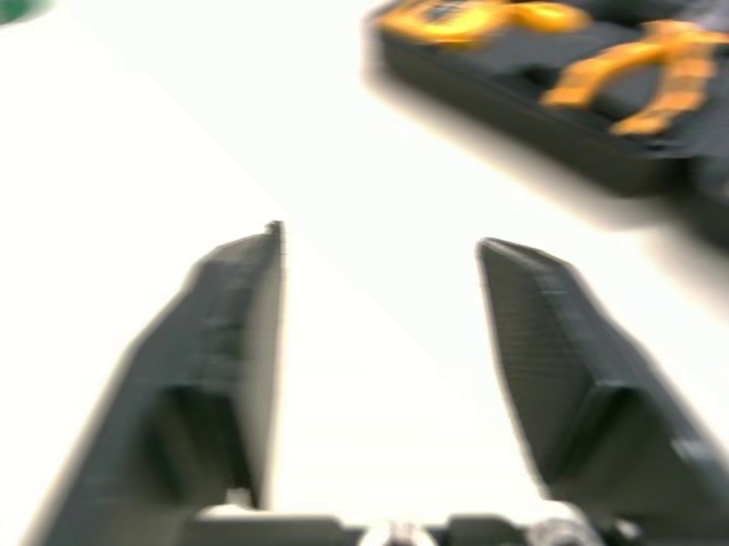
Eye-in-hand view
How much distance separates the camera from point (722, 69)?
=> Around 216 mm.
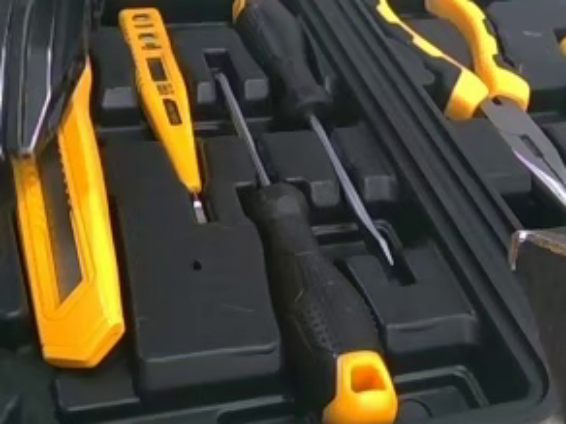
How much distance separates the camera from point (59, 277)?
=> Around 208 mm.
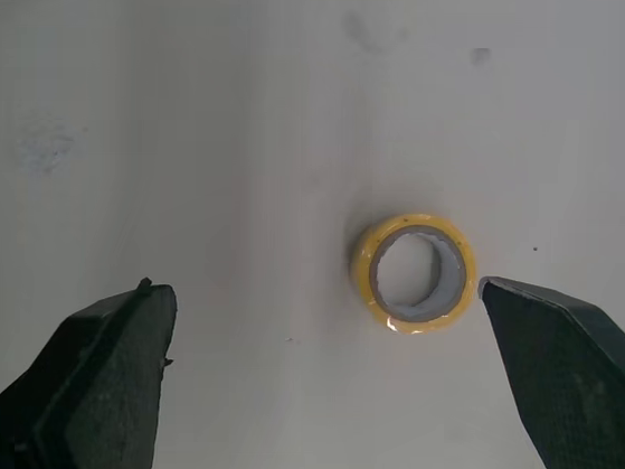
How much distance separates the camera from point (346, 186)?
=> Around 154 mm.
